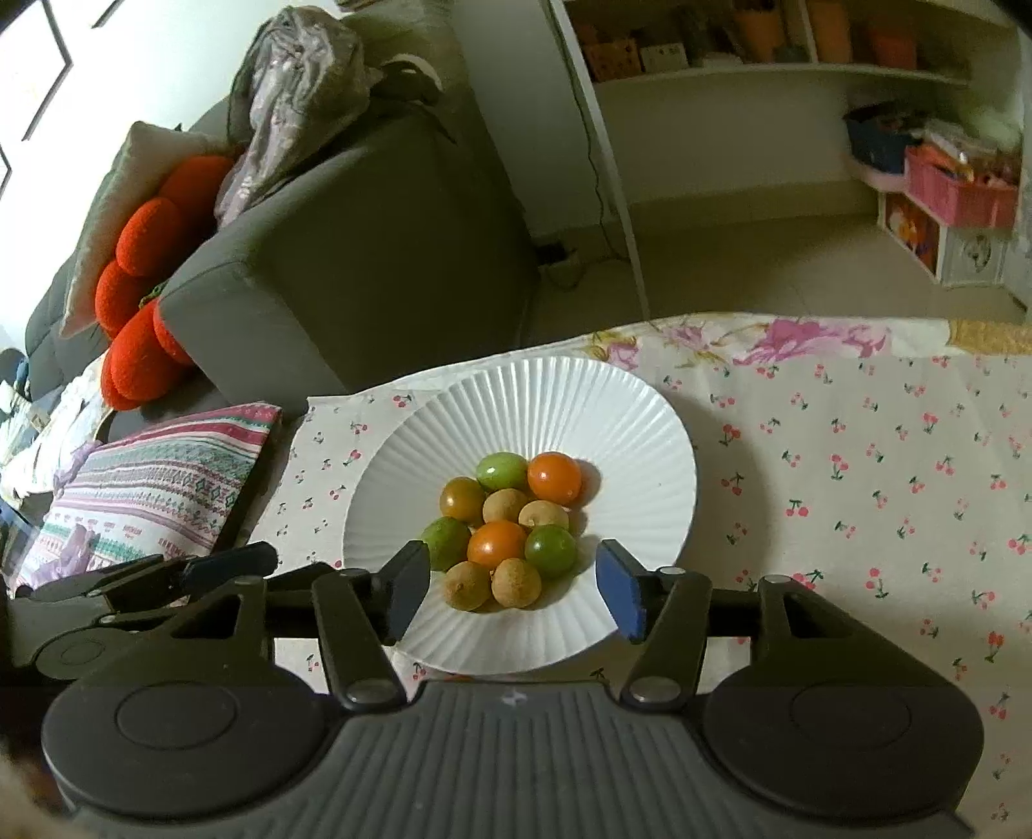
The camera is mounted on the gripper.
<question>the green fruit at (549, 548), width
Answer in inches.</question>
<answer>1.1 inches</answer>
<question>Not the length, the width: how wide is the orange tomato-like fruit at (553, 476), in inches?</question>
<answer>1.2 inches</answer>
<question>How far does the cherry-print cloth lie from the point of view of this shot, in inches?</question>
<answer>9.6 inches</answer>
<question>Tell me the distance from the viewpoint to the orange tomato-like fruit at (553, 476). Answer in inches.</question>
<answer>10.9 inches</answer>
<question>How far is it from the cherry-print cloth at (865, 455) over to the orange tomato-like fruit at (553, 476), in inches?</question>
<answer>7.9 inches</answer>
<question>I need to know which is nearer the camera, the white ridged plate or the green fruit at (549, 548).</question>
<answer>The green fruit</answer>
